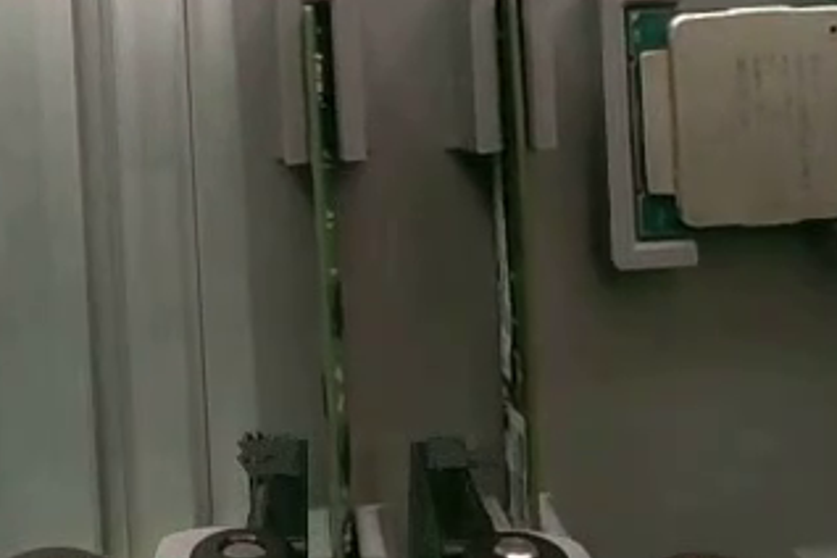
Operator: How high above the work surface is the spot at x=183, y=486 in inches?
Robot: 0.0 inches
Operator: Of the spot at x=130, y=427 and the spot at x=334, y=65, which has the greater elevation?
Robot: The spot at x=334, y=65
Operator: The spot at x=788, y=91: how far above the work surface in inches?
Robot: 0.9 inches
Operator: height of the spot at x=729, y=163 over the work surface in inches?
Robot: 0.9 inches
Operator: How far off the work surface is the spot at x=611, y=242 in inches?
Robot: 0.7 inches
